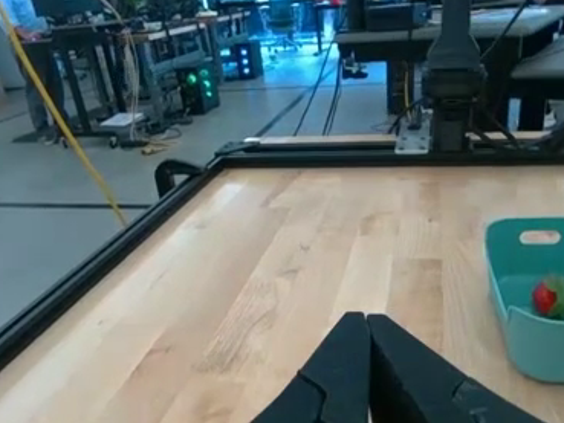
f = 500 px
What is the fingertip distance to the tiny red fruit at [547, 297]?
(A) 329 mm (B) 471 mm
A
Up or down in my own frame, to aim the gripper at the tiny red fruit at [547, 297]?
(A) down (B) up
A
